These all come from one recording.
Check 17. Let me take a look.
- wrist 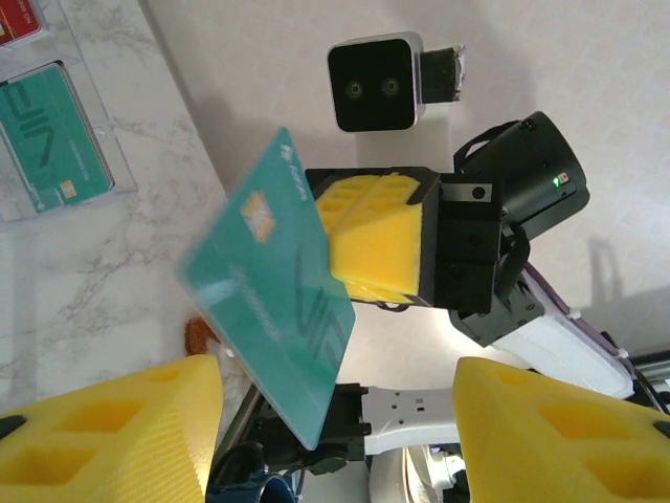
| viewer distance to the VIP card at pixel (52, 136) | 26.8 cm |
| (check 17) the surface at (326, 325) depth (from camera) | 13.4 cm |
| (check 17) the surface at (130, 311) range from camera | 39.1 cm |
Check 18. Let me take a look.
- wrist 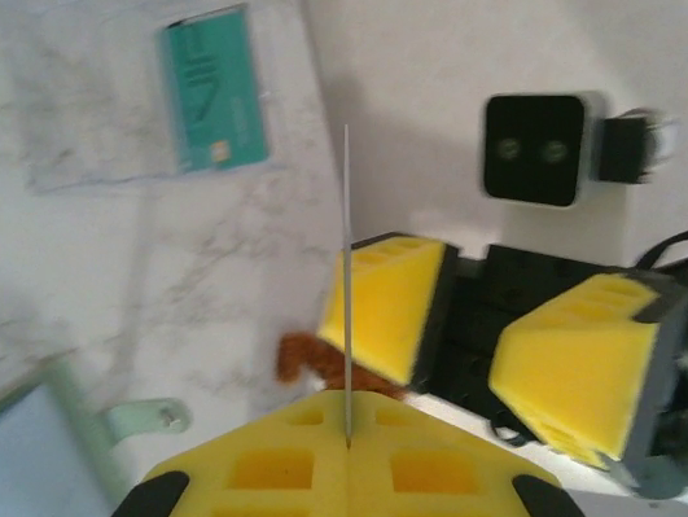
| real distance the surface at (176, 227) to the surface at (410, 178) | 42.2 cm |
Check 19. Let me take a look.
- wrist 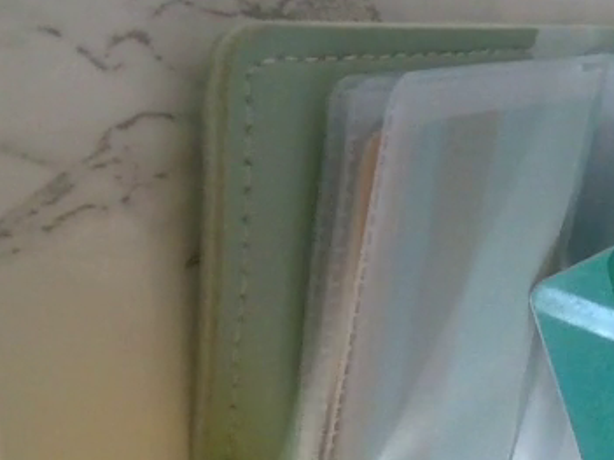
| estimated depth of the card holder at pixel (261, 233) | 7.6 cm |
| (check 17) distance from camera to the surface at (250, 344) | 9.8 cm |
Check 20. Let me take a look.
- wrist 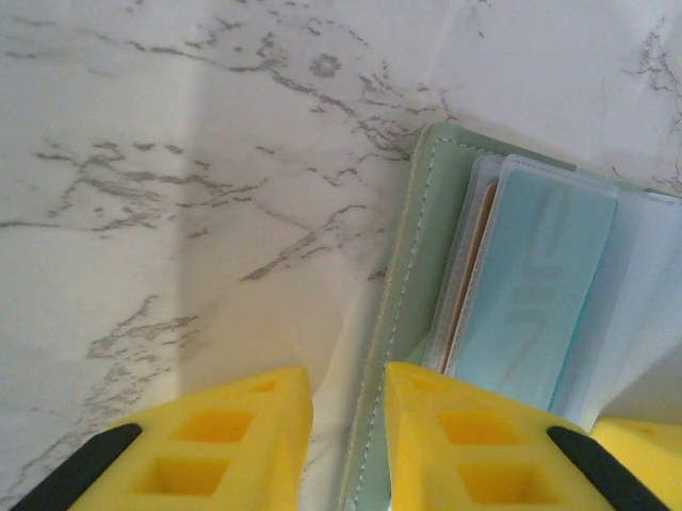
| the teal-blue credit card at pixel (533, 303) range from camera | 10.5 cm |
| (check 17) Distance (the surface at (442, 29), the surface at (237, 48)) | 32.1 cm |
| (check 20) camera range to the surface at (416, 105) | 8.7 cm |
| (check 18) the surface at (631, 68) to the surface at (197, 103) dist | 53.5 cm |
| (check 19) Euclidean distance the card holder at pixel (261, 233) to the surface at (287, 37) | 2.1 cm |
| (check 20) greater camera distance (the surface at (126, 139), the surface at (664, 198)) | The surface at (664, 198) |
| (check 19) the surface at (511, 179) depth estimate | 10.2 cm |
